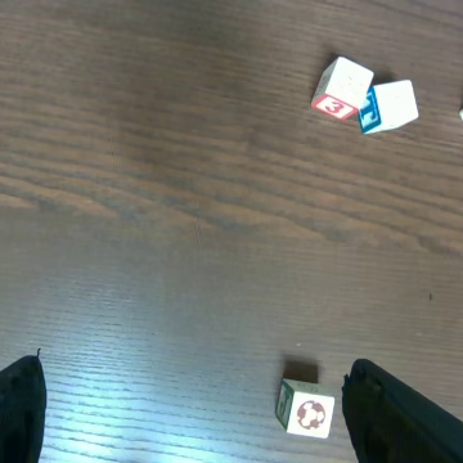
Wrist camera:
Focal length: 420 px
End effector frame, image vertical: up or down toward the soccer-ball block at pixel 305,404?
down

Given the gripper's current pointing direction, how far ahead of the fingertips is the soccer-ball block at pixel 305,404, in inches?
5.4

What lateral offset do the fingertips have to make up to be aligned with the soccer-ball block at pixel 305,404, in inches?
right: 3.0

